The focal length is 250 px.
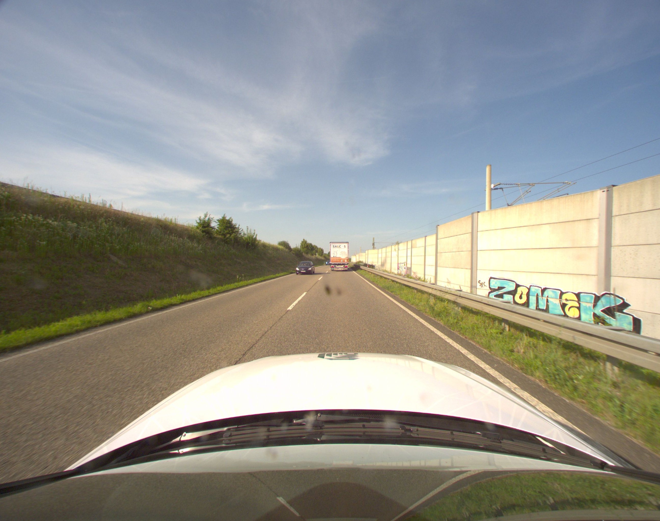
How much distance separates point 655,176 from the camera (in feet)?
23.8

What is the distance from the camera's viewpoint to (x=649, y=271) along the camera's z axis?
24.1 ft

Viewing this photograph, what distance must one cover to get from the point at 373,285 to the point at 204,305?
377 inches

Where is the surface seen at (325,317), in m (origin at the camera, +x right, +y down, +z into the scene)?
(-0.24, 1.51, 6.43)

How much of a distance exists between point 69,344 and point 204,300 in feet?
16.2

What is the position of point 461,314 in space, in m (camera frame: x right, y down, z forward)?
(3.39, 1.47, 6.62)

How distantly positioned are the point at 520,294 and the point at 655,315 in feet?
13.3

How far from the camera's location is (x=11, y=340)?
4.33 meters

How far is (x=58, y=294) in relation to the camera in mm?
7984

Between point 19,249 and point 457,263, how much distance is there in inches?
783

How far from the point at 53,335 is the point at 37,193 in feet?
41.6

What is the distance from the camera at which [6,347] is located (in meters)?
4.17

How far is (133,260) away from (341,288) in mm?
11068

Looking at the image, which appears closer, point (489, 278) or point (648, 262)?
point (648, 262)

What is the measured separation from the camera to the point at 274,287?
14.0m

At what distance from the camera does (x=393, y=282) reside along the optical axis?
15.2m

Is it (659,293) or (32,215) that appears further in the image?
(32,215)

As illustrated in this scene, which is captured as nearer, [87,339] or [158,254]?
[87,339]

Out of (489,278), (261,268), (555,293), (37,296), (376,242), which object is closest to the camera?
(37,296)

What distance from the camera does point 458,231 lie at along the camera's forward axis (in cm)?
1513

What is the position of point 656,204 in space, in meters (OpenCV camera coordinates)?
(9.41, -1.58, 7.21)

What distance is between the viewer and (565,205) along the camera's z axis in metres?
9.65

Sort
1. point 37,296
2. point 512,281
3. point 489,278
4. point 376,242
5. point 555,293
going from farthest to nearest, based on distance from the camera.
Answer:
point 376,242 > point 489,278 > point 512,281 > point 555,293 > point 37,296
